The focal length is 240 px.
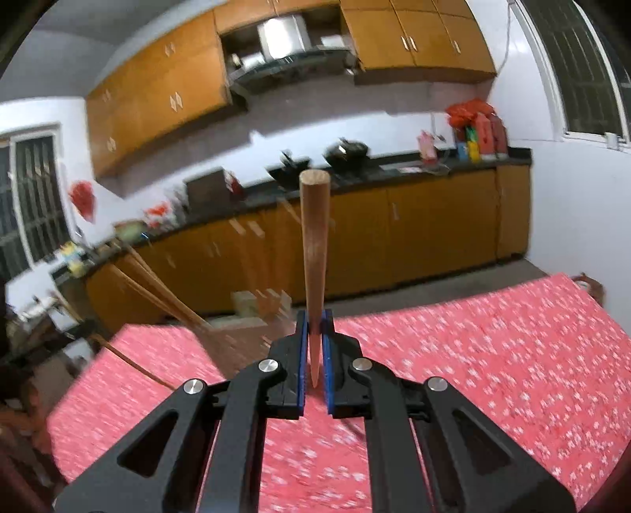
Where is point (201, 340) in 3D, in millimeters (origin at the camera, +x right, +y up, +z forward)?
(-151, -112, 284)

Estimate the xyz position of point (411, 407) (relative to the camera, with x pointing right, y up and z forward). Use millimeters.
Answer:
(28, -44, 58)

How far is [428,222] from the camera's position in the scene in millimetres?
1365

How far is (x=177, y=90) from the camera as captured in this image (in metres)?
1.275

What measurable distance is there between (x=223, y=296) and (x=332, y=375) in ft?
5.711

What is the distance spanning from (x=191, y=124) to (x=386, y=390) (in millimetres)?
2012

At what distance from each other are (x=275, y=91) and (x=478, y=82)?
175.5 cm

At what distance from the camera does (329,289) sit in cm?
158.6

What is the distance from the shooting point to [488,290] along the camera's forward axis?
127.7 cm

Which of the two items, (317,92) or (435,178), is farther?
(317,92)

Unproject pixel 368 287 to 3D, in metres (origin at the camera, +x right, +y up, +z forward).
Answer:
(0.348, -0.204, 1.567)

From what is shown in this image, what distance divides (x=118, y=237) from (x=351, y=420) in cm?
253.9

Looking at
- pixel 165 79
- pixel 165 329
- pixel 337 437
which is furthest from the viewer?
pixel 165 79

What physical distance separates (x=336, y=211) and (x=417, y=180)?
0.510m

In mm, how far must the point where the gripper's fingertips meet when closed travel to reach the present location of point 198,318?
210

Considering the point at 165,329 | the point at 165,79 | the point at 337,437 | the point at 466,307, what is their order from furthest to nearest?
the point at 165,79, the point at 165,329, the point at 466,307, the point at 337,437

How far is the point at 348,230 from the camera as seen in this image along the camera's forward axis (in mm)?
1420

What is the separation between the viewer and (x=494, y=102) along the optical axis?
126.1cm

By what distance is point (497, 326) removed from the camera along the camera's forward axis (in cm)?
32.6

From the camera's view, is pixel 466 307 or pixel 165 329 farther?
pixel 165 329

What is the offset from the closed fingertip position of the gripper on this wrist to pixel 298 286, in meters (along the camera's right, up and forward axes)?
(-0.108, -0.160, 1.462)

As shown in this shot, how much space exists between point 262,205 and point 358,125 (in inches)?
39.66

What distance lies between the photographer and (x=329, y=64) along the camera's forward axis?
1296mm

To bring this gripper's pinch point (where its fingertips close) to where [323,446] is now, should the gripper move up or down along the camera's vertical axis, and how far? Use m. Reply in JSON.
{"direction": "down", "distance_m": 0.194}

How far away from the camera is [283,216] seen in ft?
4.630

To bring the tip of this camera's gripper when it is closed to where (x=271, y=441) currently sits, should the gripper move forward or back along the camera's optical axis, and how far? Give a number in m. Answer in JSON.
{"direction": "forward", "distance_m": 0.116}

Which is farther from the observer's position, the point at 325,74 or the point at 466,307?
the point at 325,74
